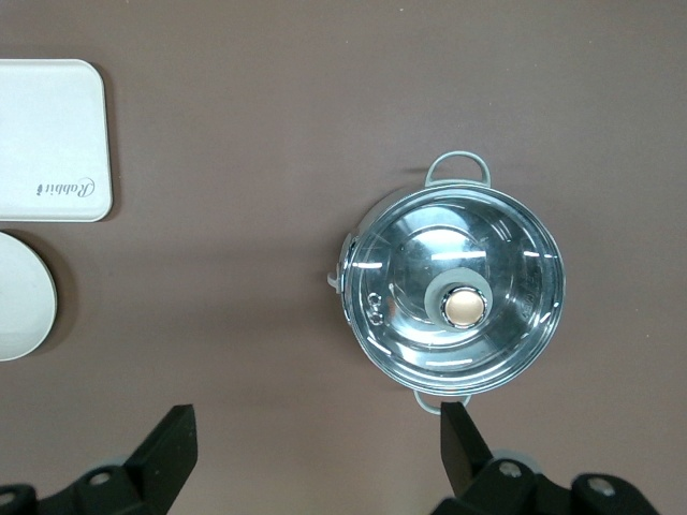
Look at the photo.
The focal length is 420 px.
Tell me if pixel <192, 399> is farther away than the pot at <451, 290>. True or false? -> True
